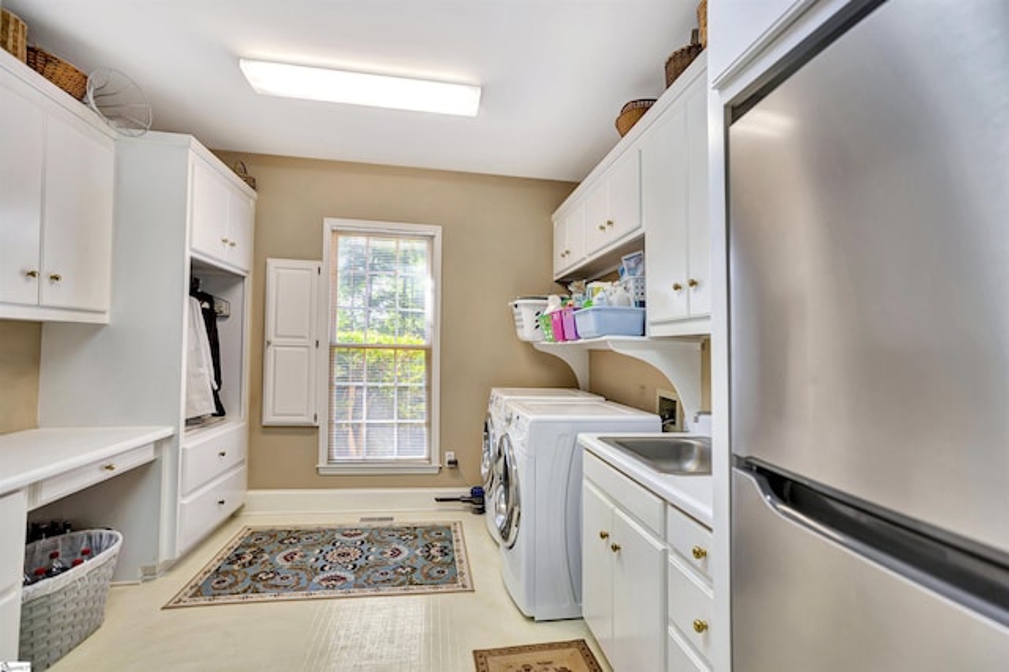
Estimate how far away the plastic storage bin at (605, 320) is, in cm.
216.0
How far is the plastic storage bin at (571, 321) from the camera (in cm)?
264.6
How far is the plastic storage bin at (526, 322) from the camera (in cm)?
324.2
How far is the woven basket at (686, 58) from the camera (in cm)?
186.5
